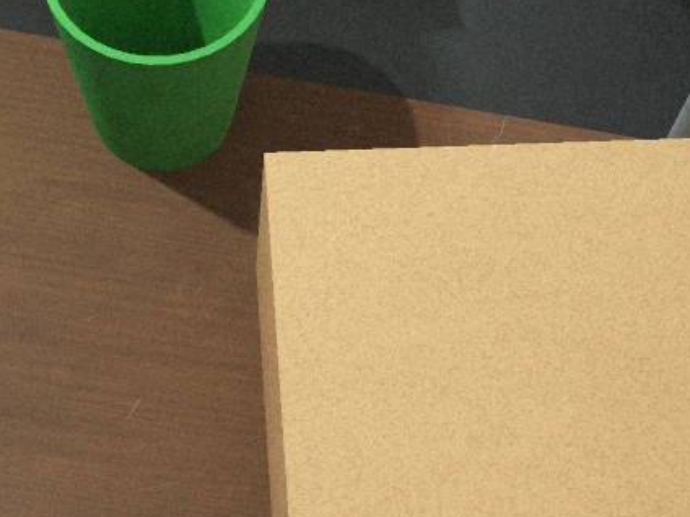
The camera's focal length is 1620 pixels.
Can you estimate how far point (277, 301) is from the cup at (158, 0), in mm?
Around 154 mm.
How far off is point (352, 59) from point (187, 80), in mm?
Around 113 mm.
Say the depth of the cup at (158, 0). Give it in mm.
Around 571 mm.
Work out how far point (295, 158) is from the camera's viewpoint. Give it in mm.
Around 489 mm.
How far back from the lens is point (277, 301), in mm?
Around 468 mm.
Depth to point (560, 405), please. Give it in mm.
Around 462 mm.
